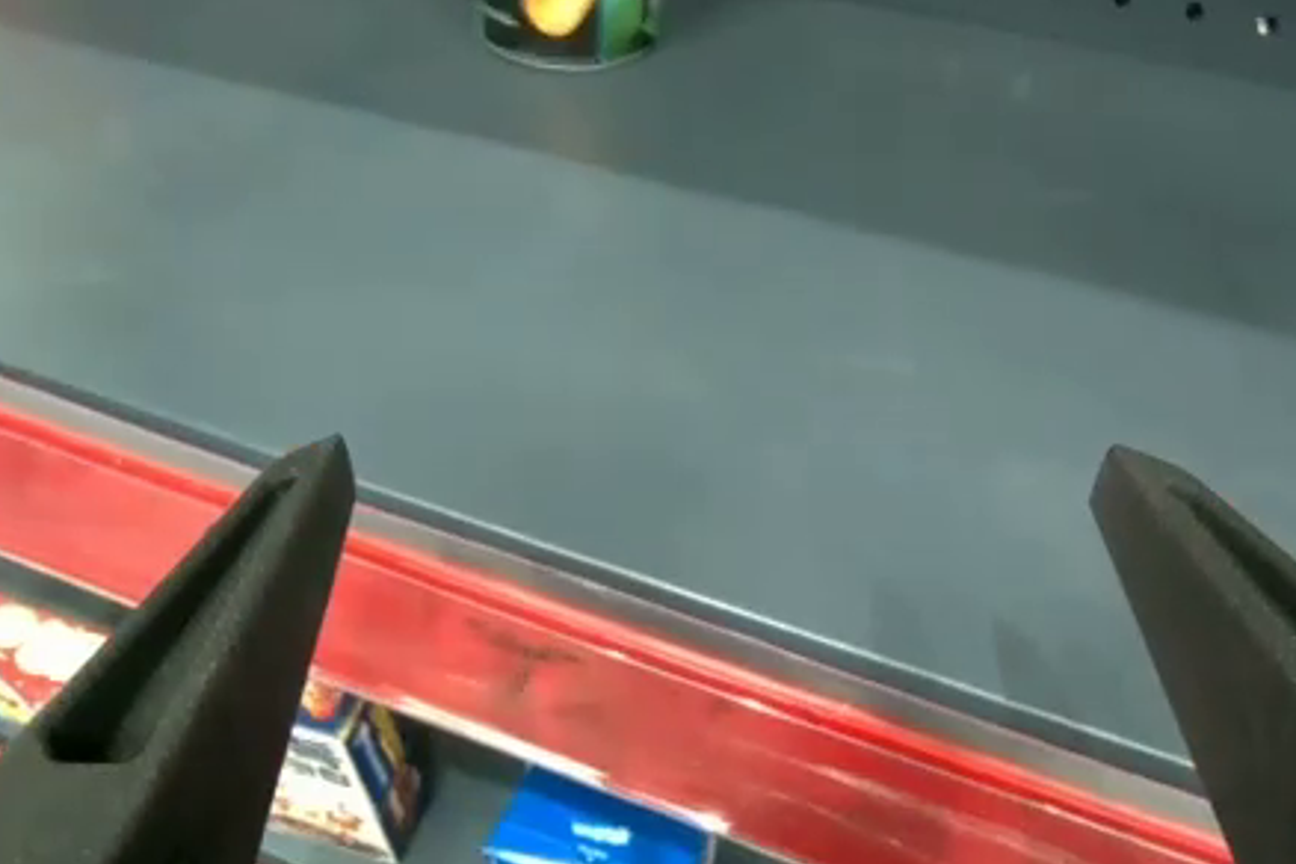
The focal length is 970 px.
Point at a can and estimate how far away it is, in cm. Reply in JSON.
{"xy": [569, 19], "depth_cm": 31.9}
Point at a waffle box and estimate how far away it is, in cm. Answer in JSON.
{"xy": [596, 862], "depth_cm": 44.1}
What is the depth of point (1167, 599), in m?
0.11
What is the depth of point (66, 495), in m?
0.23
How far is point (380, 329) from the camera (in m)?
0.24
